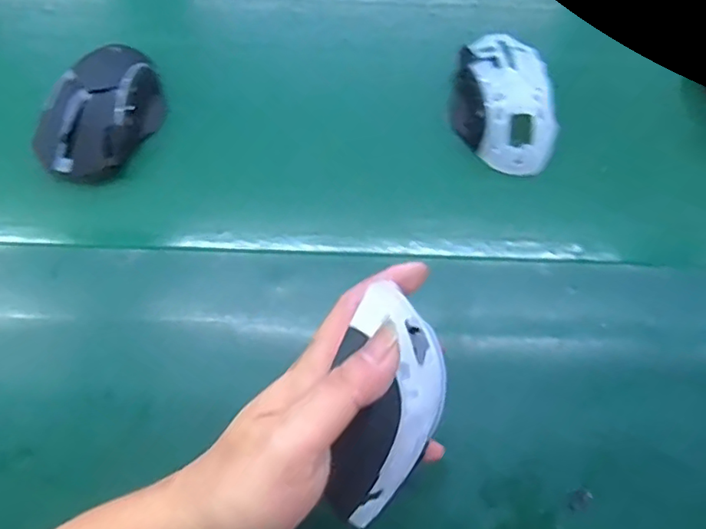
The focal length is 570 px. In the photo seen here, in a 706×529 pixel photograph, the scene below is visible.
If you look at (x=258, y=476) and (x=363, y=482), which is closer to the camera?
(x=258, y=476)

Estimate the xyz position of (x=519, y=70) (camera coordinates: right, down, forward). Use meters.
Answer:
(0.125, -0.146, 0.427)

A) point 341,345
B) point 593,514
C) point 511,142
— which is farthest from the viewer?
point 511,142

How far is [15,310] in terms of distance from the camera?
372 mm

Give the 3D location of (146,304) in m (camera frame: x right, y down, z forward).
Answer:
(-0.139, 0.027, 0.382)

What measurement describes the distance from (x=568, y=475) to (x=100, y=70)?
0.418m

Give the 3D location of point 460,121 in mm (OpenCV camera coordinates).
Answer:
(84, -111, 440)

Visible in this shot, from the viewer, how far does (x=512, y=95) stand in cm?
41.2

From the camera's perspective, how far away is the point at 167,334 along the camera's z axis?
1.236ft

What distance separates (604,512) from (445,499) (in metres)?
0.096

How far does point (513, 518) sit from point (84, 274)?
0.317 m

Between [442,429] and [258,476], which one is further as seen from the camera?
[442,429]

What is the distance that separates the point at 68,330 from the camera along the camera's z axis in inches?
14.63

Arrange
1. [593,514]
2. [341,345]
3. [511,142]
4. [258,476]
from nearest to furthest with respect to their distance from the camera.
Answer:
[258,476] → [341,345] → [593,514] → [511,142]

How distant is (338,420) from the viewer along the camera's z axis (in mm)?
230

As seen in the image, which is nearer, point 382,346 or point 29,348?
point 382,346

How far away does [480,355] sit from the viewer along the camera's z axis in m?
0.375

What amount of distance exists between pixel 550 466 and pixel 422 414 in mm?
137

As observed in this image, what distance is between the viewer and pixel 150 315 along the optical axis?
37.9 cm

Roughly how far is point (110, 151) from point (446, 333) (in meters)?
0.265

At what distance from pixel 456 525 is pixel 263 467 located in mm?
173

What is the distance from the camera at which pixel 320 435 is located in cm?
22.8

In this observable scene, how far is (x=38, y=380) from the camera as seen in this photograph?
359 mm
